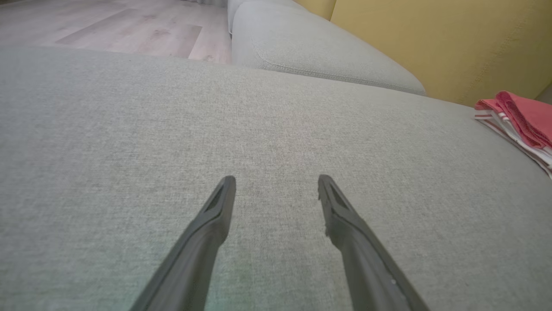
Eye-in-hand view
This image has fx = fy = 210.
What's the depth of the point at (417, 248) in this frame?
about 5.1 in
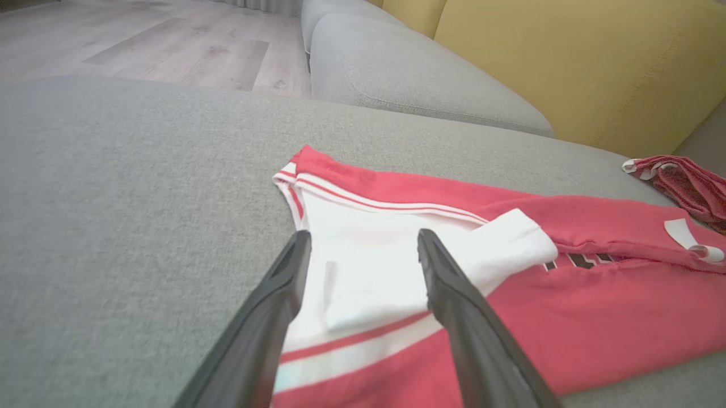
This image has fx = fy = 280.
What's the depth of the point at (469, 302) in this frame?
about 2.9 in
